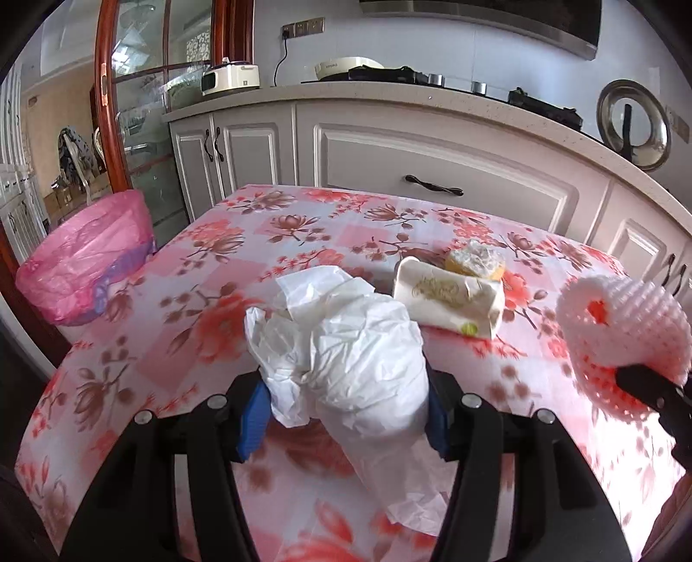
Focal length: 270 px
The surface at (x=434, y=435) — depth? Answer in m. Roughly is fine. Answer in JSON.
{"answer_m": 0.07}
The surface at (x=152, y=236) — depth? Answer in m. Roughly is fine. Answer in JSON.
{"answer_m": 0.31}
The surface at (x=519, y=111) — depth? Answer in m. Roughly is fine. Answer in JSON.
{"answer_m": 0.32}
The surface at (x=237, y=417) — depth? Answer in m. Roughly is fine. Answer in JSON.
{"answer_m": 0.07}
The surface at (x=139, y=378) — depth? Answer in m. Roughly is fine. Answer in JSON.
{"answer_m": 0.16}
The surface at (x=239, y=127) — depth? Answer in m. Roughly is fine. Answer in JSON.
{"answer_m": 0.68}
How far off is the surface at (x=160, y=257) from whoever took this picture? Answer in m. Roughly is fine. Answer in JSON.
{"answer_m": 0.29}
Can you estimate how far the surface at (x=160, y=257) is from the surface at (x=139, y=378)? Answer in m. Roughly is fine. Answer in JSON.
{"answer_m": 0.19}
